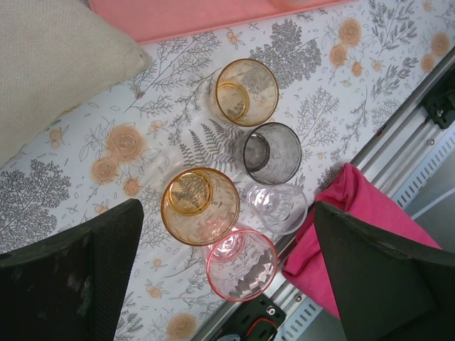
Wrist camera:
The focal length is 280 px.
Would the part of the tray at pixel <147, 20> survive a crop that discards the left half of the image?
no
To reach the magenta cloth at pixel <351, 193> from the image centre, should the gripper move away from or towards the image's left edge?
away from
